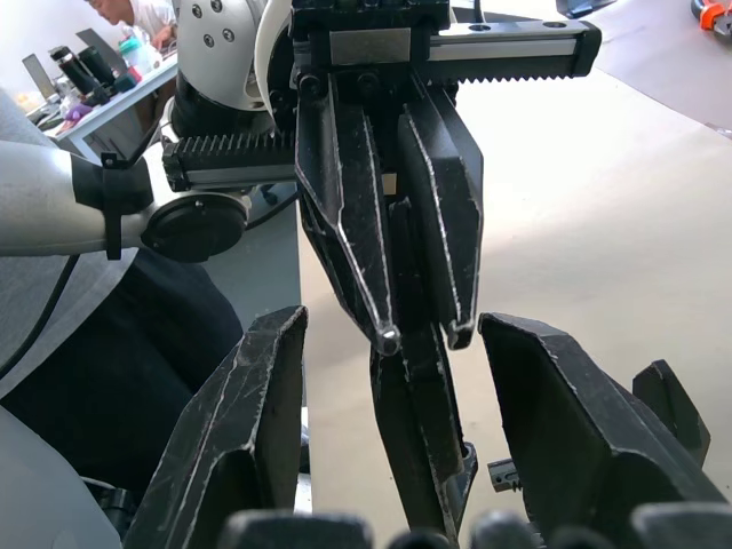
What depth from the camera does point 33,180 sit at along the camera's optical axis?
0.801 feet

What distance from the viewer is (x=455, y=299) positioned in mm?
75

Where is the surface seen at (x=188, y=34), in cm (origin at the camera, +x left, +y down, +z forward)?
(7.2, -9.3, 17.3)

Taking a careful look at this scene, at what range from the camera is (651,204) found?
351 mm

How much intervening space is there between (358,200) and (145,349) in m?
0.68

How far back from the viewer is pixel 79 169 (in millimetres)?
263

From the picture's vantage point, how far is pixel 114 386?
1.977 ft

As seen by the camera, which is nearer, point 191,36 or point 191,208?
point 191,36

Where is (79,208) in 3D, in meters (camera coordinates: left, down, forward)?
(0.171, -0.037, 0.258)

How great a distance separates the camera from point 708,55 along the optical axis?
17.95 inches

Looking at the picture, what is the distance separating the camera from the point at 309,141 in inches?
3.83

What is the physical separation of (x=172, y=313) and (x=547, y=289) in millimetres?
585

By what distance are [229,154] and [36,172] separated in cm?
15.1

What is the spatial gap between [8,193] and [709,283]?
0.42m

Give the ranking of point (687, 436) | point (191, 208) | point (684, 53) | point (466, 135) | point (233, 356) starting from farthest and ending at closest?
1. point (684, 53)
2. point (191, 208)
3. point (687, 436)
4. point (466, 135)
5. point (233, 356)

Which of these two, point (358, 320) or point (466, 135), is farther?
point (466, 135)

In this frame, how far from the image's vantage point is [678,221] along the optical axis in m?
0.33

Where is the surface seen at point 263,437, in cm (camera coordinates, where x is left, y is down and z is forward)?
(1.5, 2.3, 6.3)

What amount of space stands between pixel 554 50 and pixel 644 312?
237 millimetres

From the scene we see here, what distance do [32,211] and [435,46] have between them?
24.7 cm

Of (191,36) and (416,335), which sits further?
(191,36)

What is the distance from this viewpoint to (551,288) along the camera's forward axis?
33.1cm

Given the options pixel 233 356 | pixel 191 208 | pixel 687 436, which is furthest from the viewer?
pixel 191 208
